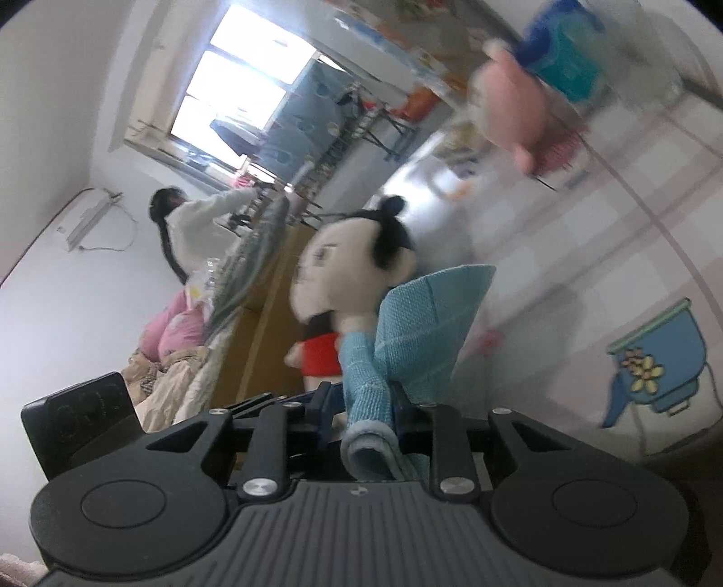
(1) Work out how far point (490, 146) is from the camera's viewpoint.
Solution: 13.4 inches
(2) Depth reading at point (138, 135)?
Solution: 116.6 inches
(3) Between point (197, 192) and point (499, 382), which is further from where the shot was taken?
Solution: point (197, 192)
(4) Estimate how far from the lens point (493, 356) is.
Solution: 8.1 inches
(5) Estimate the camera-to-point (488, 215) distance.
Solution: 11.4 inches
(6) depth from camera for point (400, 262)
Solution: 11.6 inches
